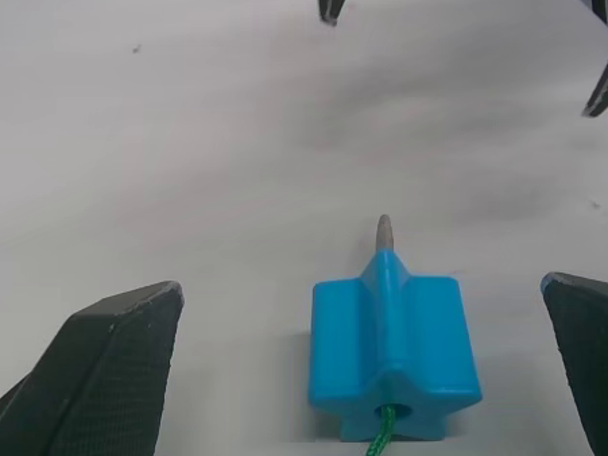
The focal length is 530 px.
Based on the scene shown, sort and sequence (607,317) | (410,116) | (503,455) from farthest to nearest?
(410,116)
(503,455)
(607,317)

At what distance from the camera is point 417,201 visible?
0.161 m

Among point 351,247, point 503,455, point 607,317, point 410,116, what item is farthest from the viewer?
point 410,116

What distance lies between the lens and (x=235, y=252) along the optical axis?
6.07 inches

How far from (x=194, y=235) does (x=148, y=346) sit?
79 millimetres

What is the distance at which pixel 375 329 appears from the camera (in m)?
0.103

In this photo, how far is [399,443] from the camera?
11.0 centimetres

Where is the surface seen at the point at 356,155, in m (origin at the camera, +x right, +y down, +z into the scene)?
(0.018, -0.024, 0.180)

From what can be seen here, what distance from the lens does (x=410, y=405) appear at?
0.098m

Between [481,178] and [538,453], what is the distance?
88 millimetres

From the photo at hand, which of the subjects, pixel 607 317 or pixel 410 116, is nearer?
pixel 607 317

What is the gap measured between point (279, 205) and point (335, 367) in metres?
0.074

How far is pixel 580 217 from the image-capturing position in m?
0.149

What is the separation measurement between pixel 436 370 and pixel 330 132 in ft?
0.367

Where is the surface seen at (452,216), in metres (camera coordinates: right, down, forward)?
(0.043, -0.003, 0.155)

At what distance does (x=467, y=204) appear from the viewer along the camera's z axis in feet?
0.516

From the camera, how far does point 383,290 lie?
0.107 m

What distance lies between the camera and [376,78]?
0.211m

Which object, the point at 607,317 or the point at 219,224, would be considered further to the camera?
the point at 219,224

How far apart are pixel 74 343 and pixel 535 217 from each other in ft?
0.417

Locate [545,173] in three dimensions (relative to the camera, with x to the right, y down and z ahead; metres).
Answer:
(0.075, -0.017, 0.163)

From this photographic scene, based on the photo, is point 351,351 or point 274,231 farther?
point 274,231

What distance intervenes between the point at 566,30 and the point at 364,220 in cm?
13.8
